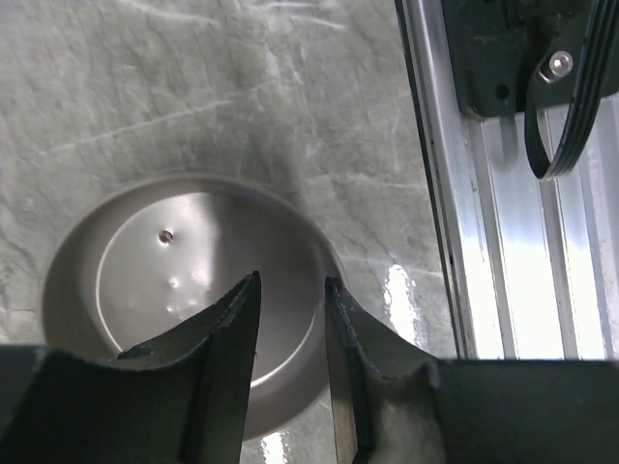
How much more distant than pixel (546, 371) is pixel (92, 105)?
5.2 inches farther.
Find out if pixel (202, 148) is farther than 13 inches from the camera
No
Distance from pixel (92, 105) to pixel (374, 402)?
I get 6.9 inches.
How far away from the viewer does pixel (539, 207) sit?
Its depth is about 6.8 inches.
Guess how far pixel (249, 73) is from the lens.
About 6.5 inches from the camera.
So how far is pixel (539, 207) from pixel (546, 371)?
That's roughly 6.5 inches.
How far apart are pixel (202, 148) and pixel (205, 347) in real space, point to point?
Roughly 4.5 inches.
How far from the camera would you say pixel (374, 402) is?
1.9 inches, roughly.
